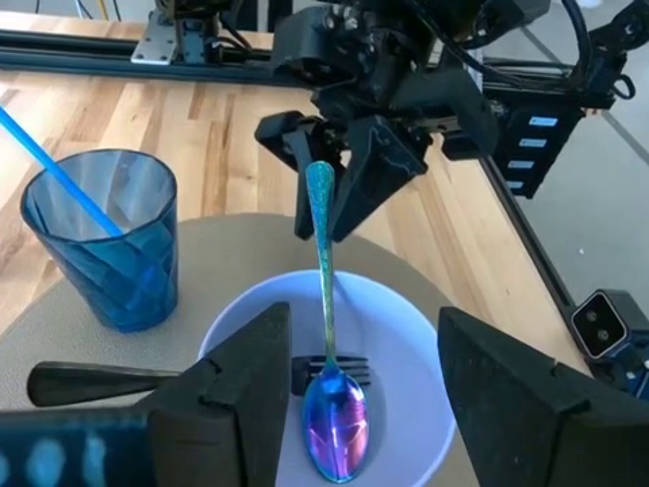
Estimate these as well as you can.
### What depth does the camera see the rainbow-coloured spoon located at (330, 355) at in centimeters? Number only.
29.3

### Distance between the rainbow-coloured spoon located at (330, 355) and pixel (473, 436) please
Give it in centimeters. Number only.
21.2

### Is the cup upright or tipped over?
The cup is standing upright.

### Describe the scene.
A black robot gripper is at the handle end of a shiny, multicoloured spoon over a pale bowl, with a black-handled fork behind it. A translucent blue cup with a blue straw stands to the left, and the bowl and cup are on a round greyish-beige mat on a wooden table. Dark gripper fingers reach in from the bottom of the view, and more robot equipment is visible around the table.

### Pixel (123, 163) — depth in centimeters? Number only.
30.3

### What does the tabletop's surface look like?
It has a light wood grain made up of strips in varying brown tones.

